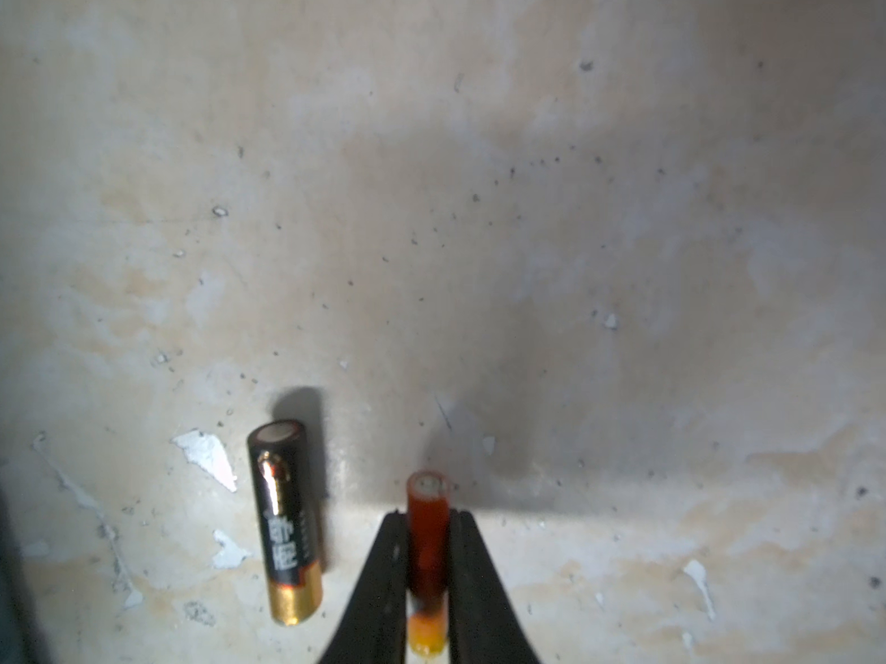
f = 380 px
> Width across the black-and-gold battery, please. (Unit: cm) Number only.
1.4
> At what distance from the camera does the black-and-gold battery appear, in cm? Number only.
9.2
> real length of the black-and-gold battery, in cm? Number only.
5.0
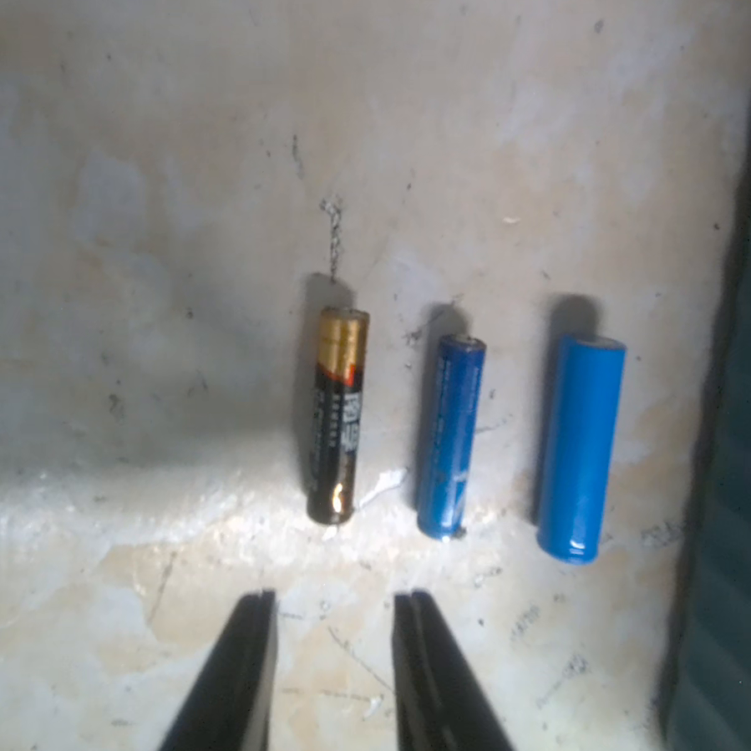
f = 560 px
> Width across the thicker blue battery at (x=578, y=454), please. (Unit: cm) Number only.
1.3
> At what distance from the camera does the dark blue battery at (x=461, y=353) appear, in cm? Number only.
11.9
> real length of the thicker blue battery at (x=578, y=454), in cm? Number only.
4.9
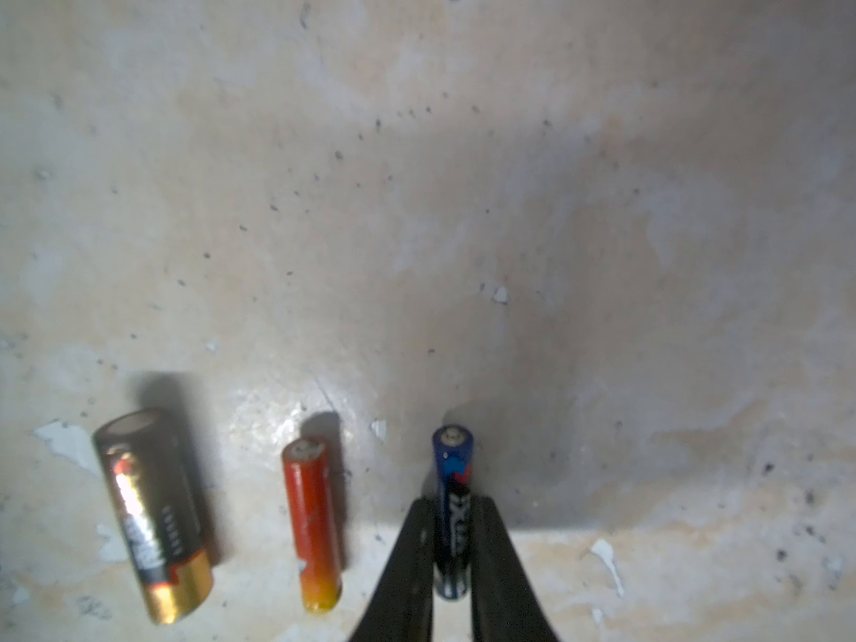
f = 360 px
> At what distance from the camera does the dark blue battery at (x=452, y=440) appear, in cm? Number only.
8.5
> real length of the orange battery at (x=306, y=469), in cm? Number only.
4.3
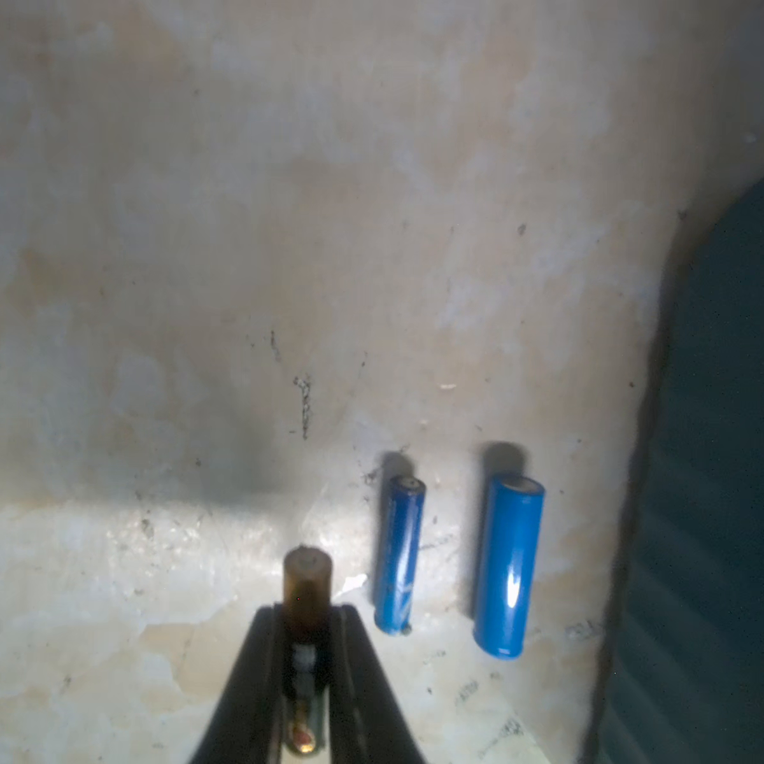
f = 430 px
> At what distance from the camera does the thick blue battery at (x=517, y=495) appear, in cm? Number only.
11.4
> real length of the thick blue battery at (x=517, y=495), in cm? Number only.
5.0
